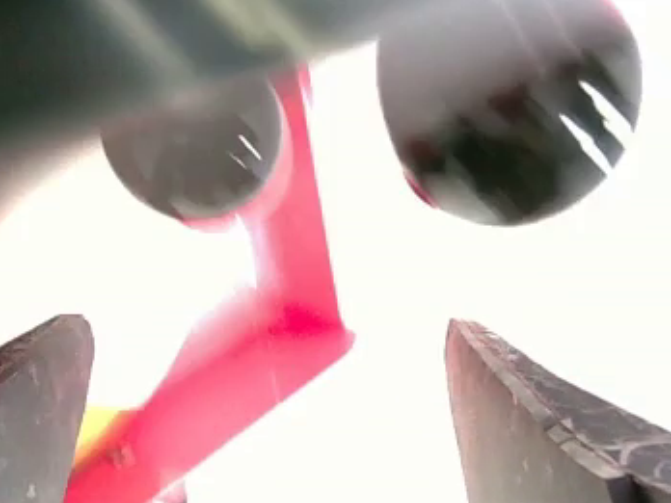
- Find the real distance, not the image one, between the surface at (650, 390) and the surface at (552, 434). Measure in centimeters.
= 52.4
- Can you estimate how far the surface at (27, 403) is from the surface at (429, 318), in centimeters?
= 24.9
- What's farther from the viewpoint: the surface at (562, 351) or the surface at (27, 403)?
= surface at (562, 351)
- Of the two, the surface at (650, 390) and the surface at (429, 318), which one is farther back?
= surface at (650, 390)
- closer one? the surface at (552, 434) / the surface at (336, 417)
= surface at (552, 434)
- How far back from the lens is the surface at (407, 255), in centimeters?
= 33.3
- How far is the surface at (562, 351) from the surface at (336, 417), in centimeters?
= 20.0
